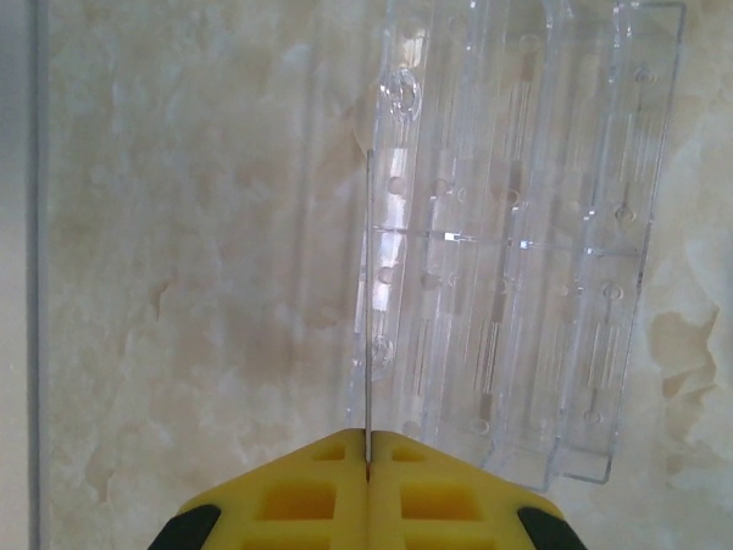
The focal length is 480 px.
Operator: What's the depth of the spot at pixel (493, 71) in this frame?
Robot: about 0.241m
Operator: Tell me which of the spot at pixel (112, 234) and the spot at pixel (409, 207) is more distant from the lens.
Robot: the spot at pixel (112, 234)
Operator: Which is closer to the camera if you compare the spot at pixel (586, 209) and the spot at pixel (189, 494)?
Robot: the spot at pixel (586, 209)
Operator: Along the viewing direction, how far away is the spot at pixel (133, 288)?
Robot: about 0.338m
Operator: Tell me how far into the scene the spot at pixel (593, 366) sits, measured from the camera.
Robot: about 0.231m
